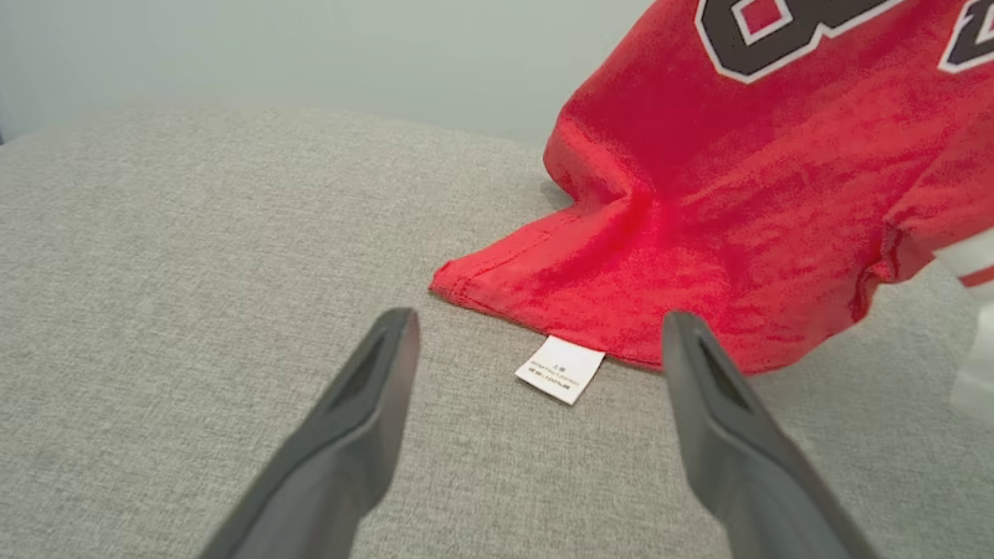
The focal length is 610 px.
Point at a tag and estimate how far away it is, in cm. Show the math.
Pixel: (560, 368)
Opposite edges: (535, 352), (589, 381)
Span in pixels = √((589 − 535)² + (381 − 352)²) = 61 px
Physical span ≈ 2.5 cm
Distance from the camera = focal length × physical span / span in pixels = 610 × 2.5 / 61 = 25.0 cm
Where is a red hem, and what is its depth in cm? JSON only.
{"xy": [671, 281], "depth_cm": 27.1}
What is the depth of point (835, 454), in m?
0.231
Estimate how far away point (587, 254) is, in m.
0.276
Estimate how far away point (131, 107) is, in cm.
42.0
